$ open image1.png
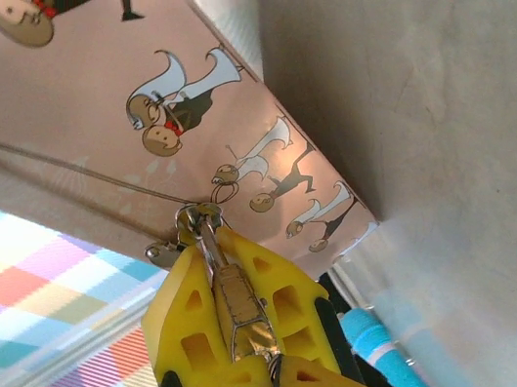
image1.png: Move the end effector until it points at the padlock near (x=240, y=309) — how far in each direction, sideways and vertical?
Roughly 10 millimeters to the left and 5 millimeters up.
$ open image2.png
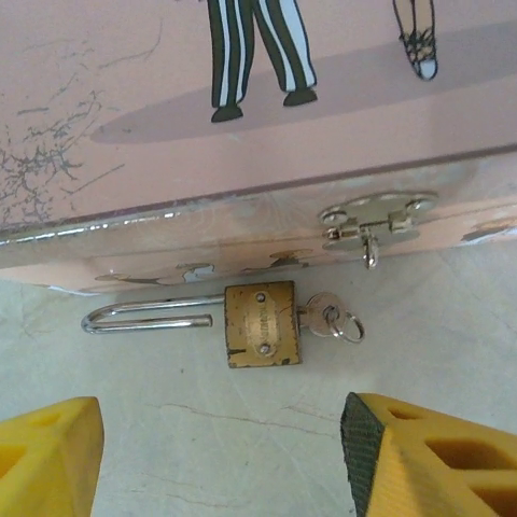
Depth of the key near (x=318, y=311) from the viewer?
157 millimeters from the camera.
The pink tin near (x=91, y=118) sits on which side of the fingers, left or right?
It's left for the pink tin near (x=91, y=118).
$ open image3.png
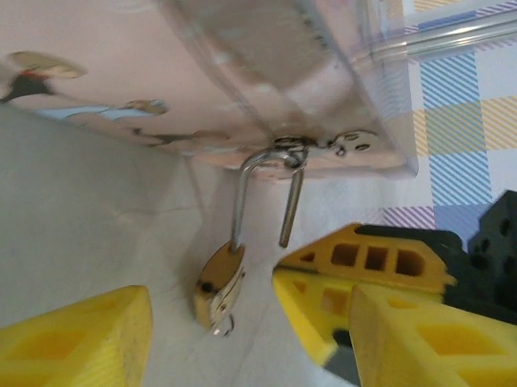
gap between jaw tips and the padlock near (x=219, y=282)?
The gap is 58 millimeters.
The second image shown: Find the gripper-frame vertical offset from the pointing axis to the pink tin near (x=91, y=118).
Move 59 millimeters up.
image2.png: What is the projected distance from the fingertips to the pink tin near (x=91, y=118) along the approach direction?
I'd say 30 millimeters.
